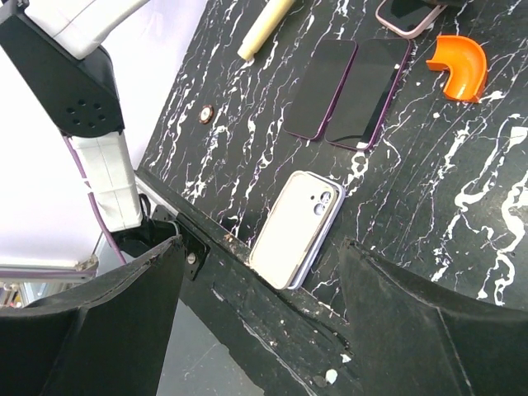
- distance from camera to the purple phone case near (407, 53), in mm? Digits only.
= 381
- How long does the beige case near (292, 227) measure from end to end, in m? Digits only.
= 0.152
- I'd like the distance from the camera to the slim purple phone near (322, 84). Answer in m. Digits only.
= 0.469
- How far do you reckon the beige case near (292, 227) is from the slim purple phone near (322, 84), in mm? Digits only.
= 212
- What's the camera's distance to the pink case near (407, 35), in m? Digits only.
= 0.394
